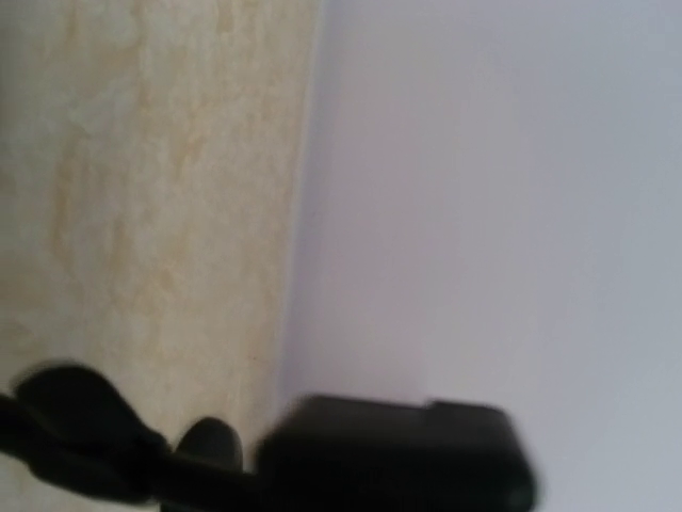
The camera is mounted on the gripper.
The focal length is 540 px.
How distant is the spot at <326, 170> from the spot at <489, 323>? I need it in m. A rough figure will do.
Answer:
roughly 0.25 m
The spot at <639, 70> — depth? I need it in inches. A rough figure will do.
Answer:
It's 21 in away.
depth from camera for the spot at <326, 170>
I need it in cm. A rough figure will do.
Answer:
The depth is 61 cm.
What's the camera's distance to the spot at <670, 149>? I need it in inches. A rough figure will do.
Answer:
It's roughly 20 in from the lens.
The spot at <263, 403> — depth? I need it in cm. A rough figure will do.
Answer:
I'd say 56 cm.
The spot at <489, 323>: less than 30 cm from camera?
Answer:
no
